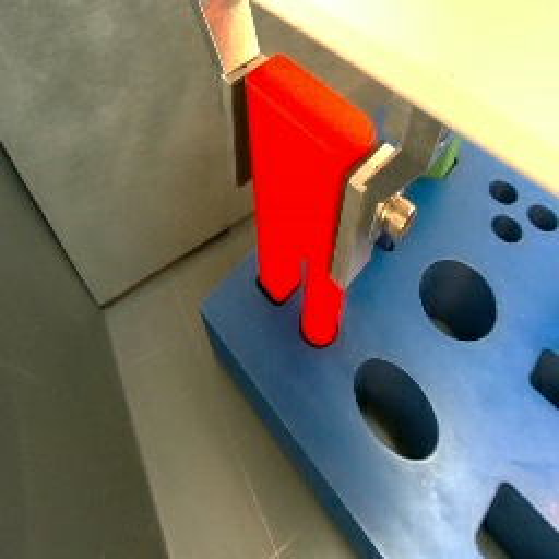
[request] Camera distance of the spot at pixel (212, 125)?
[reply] 27.8 centimeters
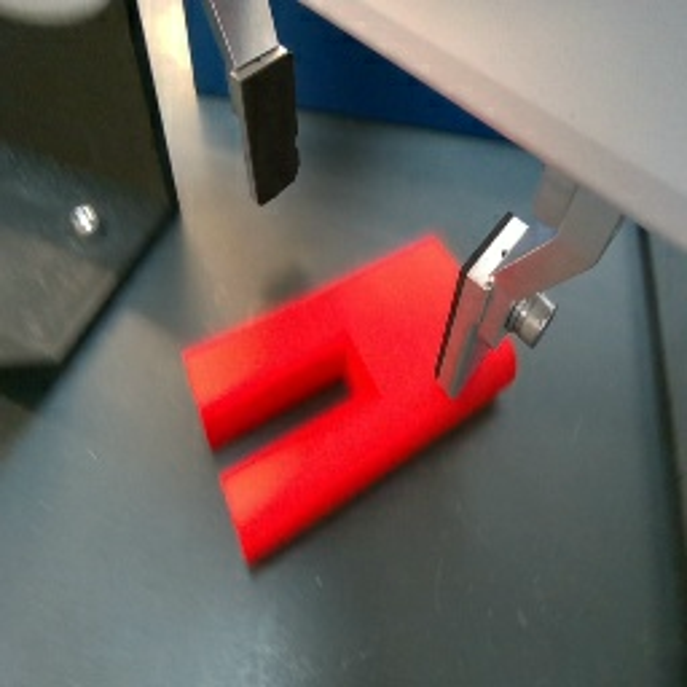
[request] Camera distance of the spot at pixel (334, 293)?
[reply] 14.7 centimeters
